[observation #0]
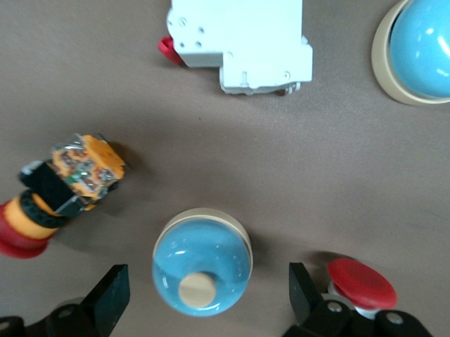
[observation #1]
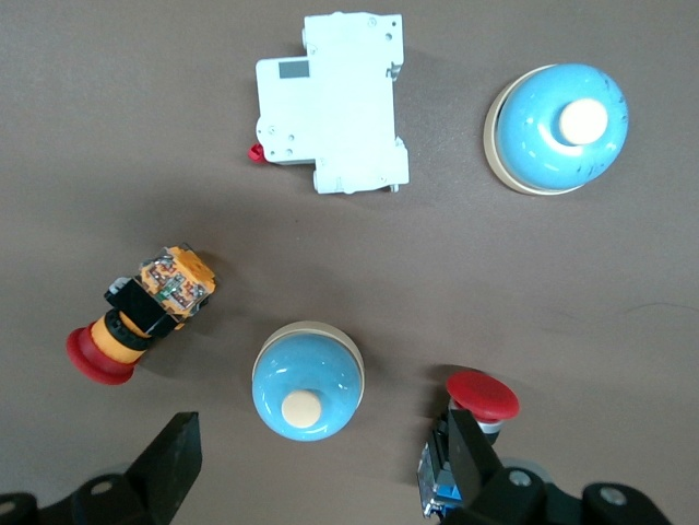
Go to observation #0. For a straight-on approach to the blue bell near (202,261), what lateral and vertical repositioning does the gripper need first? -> Left: 0.1 inches, up: 0.5 inches.
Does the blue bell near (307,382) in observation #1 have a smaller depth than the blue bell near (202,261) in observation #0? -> No.
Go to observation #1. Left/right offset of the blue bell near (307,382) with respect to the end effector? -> Left: 0.4 inches.
